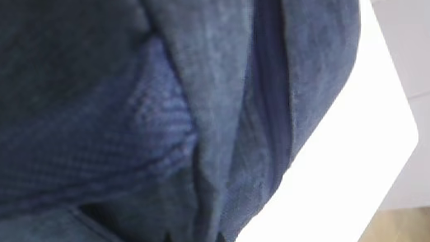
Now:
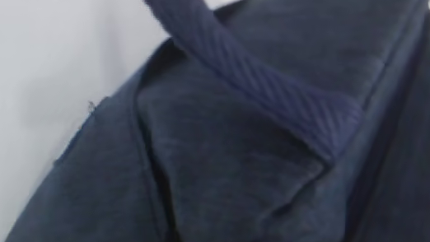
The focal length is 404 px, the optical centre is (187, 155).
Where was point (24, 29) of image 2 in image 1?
out of view
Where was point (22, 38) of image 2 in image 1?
out of view
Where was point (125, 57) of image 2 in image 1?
out of view
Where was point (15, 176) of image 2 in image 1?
out of view
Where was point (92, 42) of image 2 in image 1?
out of view
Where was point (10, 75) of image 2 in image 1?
out of view
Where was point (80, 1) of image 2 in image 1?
out of view
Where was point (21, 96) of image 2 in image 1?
out of view
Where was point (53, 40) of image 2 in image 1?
out of view
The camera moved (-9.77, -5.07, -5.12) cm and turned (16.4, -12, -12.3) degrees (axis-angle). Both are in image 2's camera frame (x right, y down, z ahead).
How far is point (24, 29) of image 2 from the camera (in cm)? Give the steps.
Match in image 1: out of view, so can't triangulate
Depth by eye: about 23.3 cm
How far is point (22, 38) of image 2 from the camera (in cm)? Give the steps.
Match in image 1: out of view, so can't triangulate
Depth by eye: about 23.1 cm
